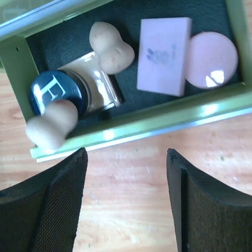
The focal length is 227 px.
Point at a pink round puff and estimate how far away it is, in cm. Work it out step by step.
Pixel: (211, 58)
Edges: (210, 88), (214, 32)
Size in the image = √((214 - 210)² + (88 - 32)²) = 56 px
Actual size ≈ 5.3 cm
Depth = focal length · actual size / size in the image = 227 · 5.3 / 56 = 21.5 cm
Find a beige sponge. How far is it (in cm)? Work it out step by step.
Pixel: (112, 48)
Edges: (98, 21), (122, 70)
Size in the image = √((122 - 98)² + (70 - 21)²) = 55 px
Actual size ≈ 5.4 cm
Depth = focal length · actual size / size in the image = 227 · 5.4 / 55 = 22.3 cm
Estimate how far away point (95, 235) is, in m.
0.324
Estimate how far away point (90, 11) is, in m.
0.251
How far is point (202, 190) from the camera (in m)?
0.081
